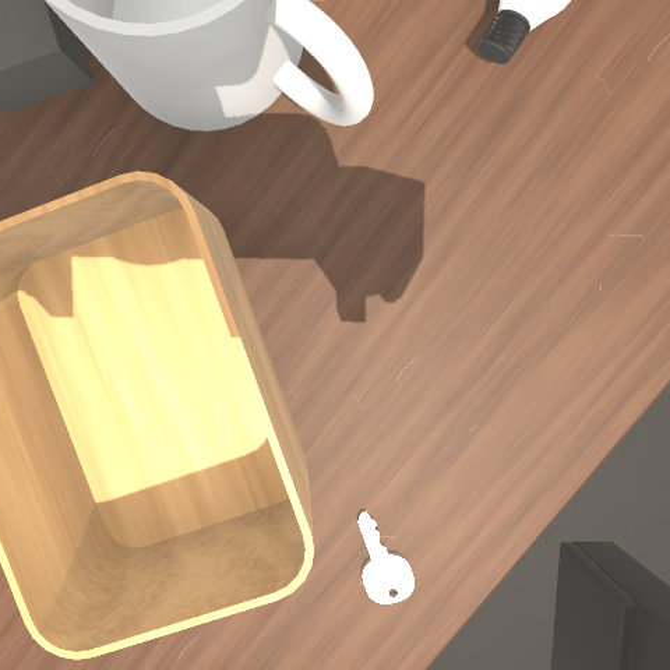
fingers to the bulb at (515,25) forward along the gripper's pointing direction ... 148mm
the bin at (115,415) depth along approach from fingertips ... 166mm
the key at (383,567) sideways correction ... 55mm to the right
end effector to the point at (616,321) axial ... 159mm
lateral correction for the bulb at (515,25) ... right
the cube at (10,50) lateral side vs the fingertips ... left
